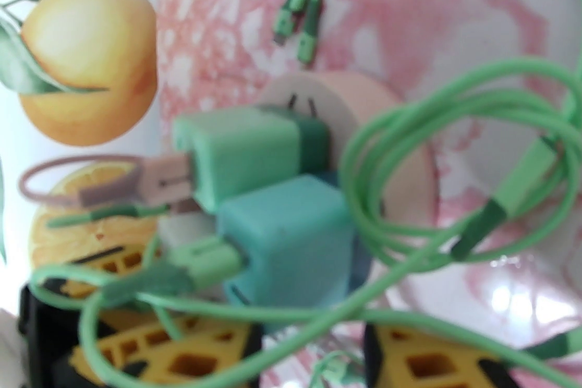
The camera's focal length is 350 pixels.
Am I, at my fingertips, closer than 6 centimeters to the teal plug seen at x=287, y=238?
=> yes
Is the green plug seen at x=245, y=159 less than 3 centimeters from the gripper's fingertips?
=> no
Tell me the up/down offset of the round pinkish socket seen at x=339, y=92 relative to the end effector's line of sight in the wrist image. Answer in cm. A rough figure will do. Digits only. Use signs: + is up.
=> +5
Please estimate how far the round pinkish socket seen at x=339, y=92 lies ahead of the gripper tips along its pointing axis. Answer in cm. A rough figure will do. Digits only.
=> 6
